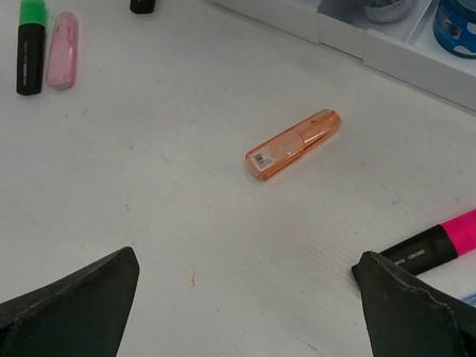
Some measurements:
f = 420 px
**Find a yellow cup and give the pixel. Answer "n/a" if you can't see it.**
n/a

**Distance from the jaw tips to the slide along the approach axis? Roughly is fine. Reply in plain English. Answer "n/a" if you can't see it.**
n/a

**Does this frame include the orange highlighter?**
Yes.

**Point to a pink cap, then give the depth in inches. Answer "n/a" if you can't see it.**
[471, 231], 12 inches

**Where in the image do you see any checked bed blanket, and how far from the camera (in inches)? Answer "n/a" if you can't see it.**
n/a

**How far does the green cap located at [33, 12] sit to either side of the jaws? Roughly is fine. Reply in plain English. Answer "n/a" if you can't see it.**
9 inches left, roughly.

